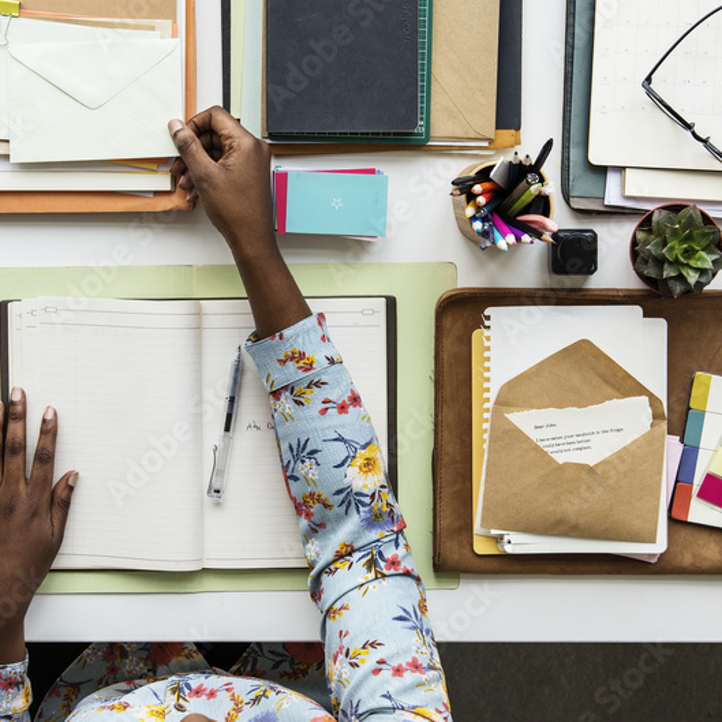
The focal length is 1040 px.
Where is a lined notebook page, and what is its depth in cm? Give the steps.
Pixel: (254, 434)
Edges: (219, 565), (328, 298)
Size in the image = sqrt((328 - 219)^2 + (565 - 298)^2) = 288 px
True size: about 25.6 cm
Depth = focal length * true size / size in the image = 1040 * 25.6 / 288 = 92.4 cm
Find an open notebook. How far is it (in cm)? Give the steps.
Pixel: (174, 423)
Edges: (4, 388), (389, 440)
Size in the image = sqrt((389 - 4)^2 + (440 - 388)^2) = 388 px
True size: about 34.2 cm
Depth = focal length * true size / size in the image = 1040 * 34.2 / 388 = 91.7 cm
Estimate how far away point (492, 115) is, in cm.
91.9
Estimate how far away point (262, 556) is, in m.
0.912
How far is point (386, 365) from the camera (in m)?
0.922
